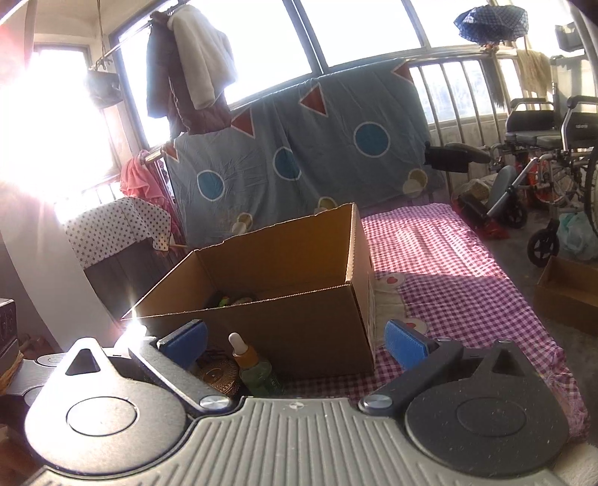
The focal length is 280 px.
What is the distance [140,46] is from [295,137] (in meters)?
1.590

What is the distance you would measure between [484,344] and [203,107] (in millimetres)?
1217

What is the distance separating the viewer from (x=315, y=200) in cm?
159.6

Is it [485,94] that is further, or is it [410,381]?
[485,94]

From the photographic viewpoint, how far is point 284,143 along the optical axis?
4.863ft

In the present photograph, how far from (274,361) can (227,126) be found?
1356mm

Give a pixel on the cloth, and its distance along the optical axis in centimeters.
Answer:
[448,280], 31.8 centimeters

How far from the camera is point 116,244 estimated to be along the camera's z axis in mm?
1053

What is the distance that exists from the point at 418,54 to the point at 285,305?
1790mm

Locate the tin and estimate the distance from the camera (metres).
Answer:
[218,374], 0.254 metres

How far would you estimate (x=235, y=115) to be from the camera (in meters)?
1.465

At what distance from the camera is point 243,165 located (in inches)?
62.35

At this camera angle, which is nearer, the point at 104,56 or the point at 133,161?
the point at 104,56

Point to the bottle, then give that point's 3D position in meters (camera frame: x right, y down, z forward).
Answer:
(253, 368), at (-0.037, 0.097, 0.224)

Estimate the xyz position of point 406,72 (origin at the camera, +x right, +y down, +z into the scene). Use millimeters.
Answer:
(593, -988, 1191)

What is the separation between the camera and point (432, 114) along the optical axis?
1.289 meters

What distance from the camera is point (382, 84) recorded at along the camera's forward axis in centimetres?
124.9

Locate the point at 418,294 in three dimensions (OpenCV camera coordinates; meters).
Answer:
(0.150, 0.048, 0.321)

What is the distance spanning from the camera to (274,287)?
1.514 feet

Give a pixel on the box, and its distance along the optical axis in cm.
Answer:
(299,329), 23.1 cm

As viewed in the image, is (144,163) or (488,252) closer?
(488,252)
